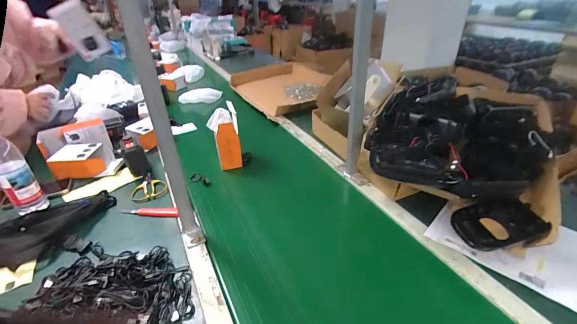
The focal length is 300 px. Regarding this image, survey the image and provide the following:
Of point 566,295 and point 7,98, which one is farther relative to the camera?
point 7,98

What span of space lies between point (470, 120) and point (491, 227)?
10.46 inches

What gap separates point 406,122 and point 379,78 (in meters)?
0.14

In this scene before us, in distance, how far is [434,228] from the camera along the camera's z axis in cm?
63.8

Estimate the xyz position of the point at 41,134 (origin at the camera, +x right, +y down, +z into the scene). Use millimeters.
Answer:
(-777, -86, 933)

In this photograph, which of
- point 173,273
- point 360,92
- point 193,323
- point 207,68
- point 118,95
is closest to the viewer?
point 193,323

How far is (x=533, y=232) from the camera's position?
1.711 ft

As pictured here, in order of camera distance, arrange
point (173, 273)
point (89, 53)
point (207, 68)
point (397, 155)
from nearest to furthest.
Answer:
1. point (173, 273)
2. point (397, 155)
3. point (89, 53)
4. point (207, 68)

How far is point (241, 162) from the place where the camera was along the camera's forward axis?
865 millimetres

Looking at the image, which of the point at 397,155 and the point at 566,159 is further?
the point at 566,159

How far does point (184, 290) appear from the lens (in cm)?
53.2

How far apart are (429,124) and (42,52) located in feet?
4.23

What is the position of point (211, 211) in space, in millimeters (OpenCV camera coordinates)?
(-214, 138, 819)

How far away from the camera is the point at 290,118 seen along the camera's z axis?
1.17m

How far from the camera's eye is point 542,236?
0.51 meters

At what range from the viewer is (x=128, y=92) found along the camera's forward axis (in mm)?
1426

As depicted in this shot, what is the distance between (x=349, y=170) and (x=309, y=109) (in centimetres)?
35.0

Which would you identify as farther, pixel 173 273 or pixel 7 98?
pixel 7 98

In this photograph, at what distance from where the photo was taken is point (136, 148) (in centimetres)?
78.4

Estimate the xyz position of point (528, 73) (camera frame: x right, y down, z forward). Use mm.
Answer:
(1639, -607, 2031)

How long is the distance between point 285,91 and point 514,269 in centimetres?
105.6

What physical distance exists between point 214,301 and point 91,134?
0.70 m

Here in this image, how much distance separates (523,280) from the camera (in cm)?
53.0
